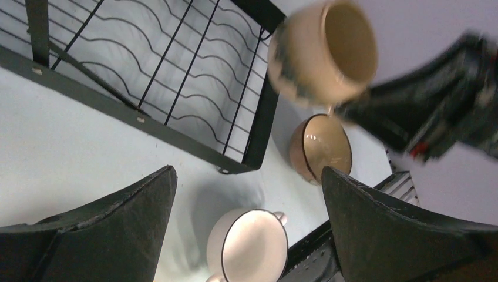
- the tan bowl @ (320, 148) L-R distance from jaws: right: 13.8 cm
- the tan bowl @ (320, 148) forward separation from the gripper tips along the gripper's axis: 21.6 cm
